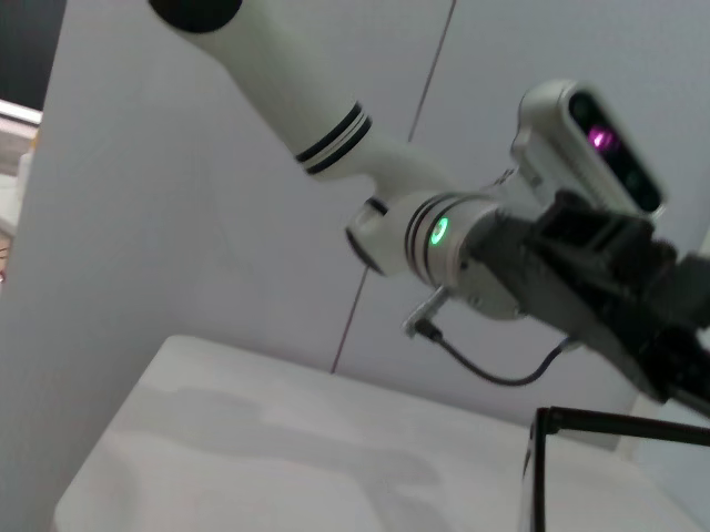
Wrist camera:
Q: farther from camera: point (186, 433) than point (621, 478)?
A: no
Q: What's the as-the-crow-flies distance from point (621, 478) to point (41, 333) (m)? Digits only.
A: 0.679
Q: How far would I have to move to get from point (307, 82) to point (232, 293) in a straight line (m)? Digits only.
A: 0.392
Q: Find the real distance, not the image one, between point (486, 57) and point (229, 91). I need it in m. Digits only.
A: 0.281
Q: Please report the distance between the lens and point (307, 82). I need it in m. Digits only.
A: 0.427
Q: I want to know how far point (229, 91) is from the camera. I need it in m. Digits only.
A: 0.719
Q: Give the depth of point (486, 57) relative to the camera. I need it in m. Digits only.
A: 0.738
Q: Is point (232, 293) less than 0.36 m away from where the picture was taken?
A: no
